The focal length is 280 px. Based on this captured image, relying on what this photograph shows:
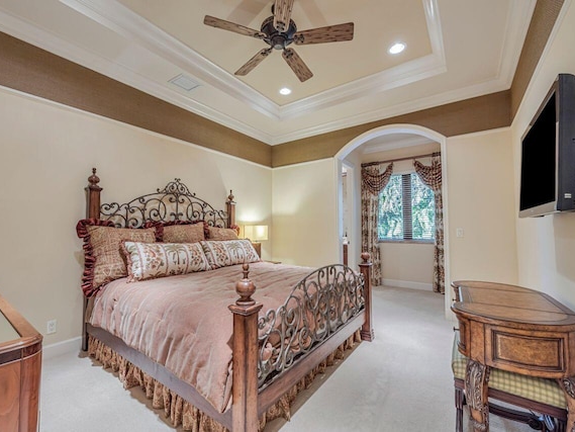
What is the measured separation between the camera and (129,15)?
8.02ft

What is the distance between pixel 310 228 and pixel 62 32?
4.03 m

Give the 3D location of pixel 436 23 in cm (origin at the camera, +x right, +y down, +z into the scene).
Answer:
(135, -176, 257)

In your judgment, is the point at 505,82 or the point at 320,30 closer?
the point at 320,30

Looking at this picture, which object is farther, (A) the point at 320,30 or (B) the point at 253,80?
(B) the point at 253,80

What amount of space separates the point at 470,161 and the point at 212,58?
11.3 ft

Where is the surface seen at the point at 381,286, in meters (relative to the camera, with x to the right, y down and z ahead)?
(1.97, 1.49, 5.87)

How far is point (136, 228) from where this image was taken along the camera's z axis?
125 inches

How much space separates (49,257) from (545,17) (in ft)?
14.6

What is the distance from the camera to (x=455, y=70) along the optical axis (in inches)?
128

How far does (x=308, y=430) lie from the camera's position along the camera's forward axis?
171 centimetres

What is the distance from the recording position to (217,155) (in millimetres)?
4371

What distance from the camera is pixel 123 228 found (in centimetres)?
295

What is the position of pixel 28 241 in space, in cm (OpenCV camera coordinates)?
(-234, 23, 240)

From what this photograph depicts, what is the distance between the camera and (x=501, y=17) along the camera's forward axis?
2.46 meters

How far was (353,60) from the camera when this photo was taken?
10.5ft

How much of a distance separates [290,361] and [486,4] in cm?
319

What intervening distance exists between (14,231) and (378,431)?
127 inches

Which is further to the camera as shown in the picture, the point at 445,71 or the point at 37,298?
the point at 445,71

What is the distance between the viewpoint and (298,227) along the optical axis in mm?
5138

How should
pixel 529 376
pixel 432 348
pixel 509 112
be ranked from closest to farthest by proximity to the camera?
1. pixel 529 376
2. pixel 432 348
3. pixel 509 112

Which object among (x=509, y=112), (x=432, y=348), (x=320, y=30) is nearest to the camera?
(x=320, y=30)

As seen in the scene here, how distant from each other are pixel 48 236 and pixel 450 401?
3640 mm
